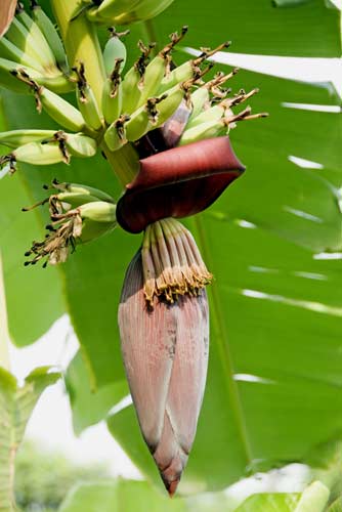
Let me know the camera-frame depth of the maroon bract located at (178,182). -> 106.3 cm
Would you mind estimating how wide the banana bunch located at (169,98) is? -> 14.5 cm
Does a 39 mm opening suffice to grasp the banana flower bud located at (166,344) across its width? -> nope
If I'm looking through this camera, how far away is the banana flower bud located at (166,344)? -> 103.8 cm
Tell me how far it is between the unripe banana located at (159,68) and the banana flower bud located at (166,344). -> 26.5 cm
